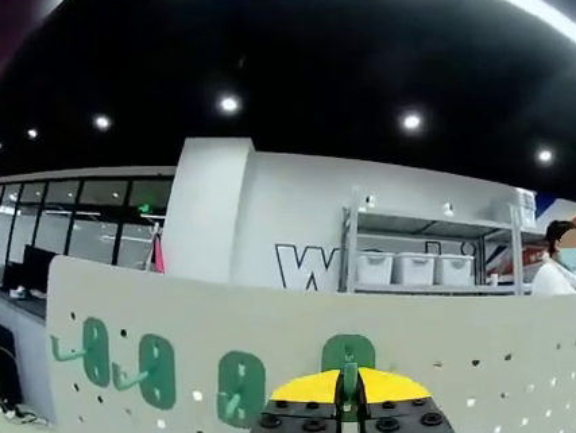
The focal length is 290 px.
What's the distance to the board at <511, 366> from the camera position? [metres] Depth: 0.114 m.
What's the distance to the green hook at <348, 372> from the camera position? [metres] Depth: 0.110 m.
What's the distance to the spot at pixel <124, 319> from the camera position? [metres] Depth: 0.143 m.
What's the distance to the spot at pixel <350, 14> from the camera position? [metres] Depth: 1.633 m.
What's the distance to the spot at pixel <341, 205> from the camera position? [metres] Depth: 2.709 m.
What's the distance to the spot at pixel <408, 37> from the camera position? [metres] Depth: 1.686 m.
